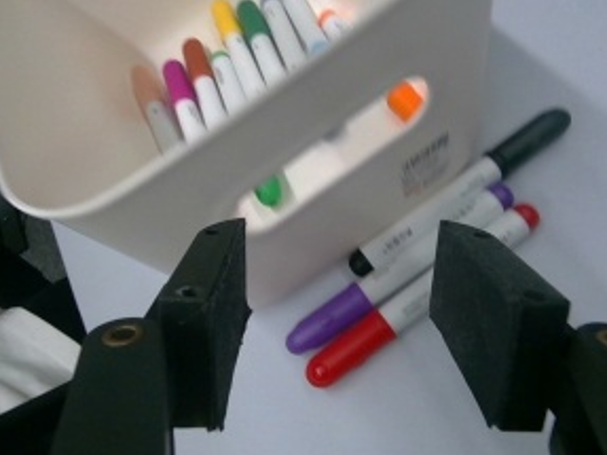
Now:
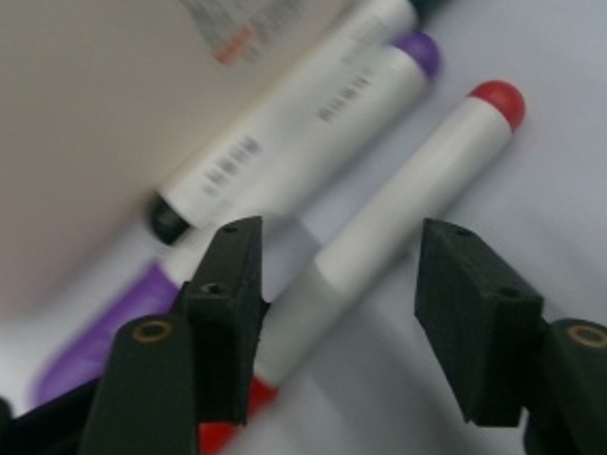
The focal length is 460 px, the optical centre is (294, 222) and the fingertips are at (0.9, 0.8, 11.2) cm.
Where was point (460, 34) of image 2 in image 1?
[525, 186]
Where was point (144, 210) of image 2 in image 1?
[349, 256]
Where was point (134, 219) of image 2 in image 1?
[341, 260]
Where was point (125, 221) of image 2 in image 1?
[338, 260]
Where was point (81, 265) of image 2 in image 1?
[312, 280]
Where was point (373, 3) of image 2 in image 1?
[479, 165]
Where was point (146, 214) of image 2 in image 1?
[349, 259]
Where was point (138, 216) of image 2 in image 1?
[343, 259]
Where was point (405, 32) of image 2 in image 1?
[494, 183]
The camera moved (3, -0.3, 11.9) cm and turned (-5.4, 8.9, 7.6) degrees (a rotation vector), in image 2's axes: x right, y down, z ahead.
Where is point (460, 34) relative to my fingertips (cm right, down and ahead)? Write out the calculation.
Match in image 1: (525, 186)
Lens distortion: small
Corrected for the turn = (525, 186) rotated by (5.4, -8.9, -7.6) degrees = (435, 121)
Disparity in y = 121 - 34 = 87 px
Pixels from centre = 121 - 222 = -101 px
Depth = (focal length · move down - pixels from centre · move ahead) / disparity = (460 · (-0.3) - (-101) · 11.9) / 87 = (-138 - (-1201.9)) / 87 = 1063.9 / 87 = 12.2 cm
Right of the camera = (x - centre x) · depth / focal length = (460 - 294) · 12.2 / 460 = 4.4 cm
Down from the camera = (y - centre y) · depth / focal length = (34 - 222) · 12.2 / 460 = -5.0 cm
Offset = (right, down, depth) - fingertips = (4.4, -5.0, 12.2) - (0.9, 0.8, 11.2) = (3.5, -5.8, 1.0) cm
Between the fingers? no
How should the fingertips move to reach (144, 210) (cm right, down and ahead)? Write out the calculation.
Match in image 1: (349, 256)
Lens distortion: small
Corrected for the turn = (349, 256) rotated by (5.4, -8.9, -7.6) degrees = (279, 210)
Disparity in x = 279 - 144 = 135 px
Pixels from centre = 279 - 294 = -15 px
Depth = (focal length · move right - pixels from centre · move ahead) / disparity = (460 · 3 - (-15) · 11.9) / 135 = (1380 - (-178.5)) / 135 = 1558.5 / 135 = 11.5 cm
Right of the camera = (x - centre x) · depth / focal length = (144 - 294) · 11.5 / 460 = -3.8 cm
Down from the camera = (y - centre y) · depth / focal length = (210 - 222) · 11.5 / 460 = -0.3 cm
Offset = (right, down, depth) - fingertips = (-3.8, -0.3, 11.5) - (0.9, 0.8, 11.2) = (-4.7, -1.1, 0.3) cm
Between the fingers? maybe
